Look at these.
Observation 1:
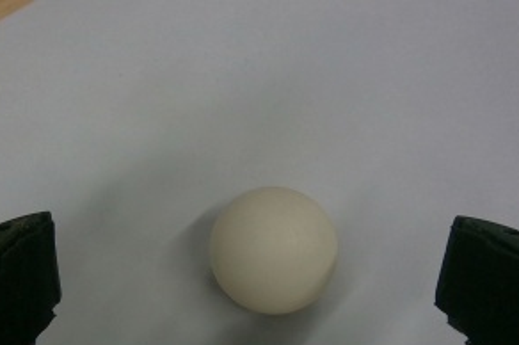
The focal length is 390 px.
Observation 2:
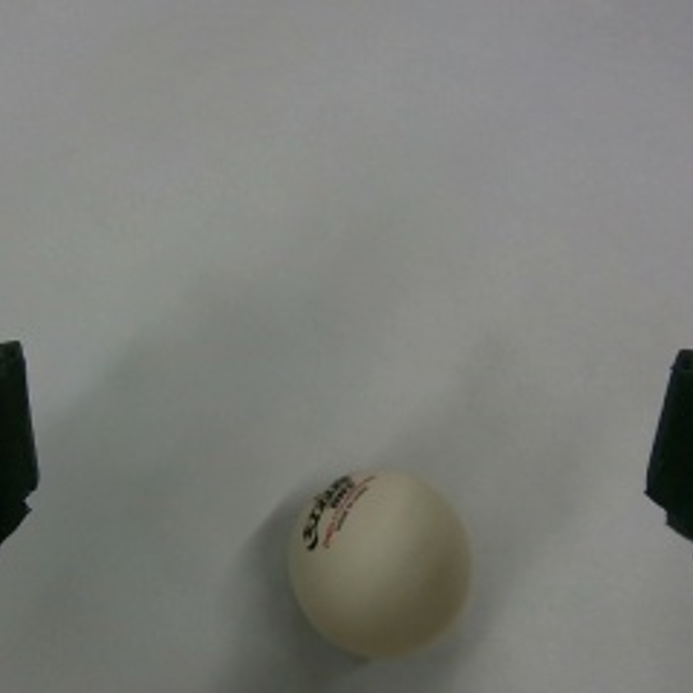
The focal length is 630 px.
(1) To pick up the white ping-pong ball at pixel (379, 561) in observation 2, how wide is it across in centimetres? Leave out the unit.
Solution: 3.8
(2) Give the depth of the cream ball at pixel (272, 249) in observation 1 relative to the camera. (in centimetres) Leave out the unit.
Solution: 10.9
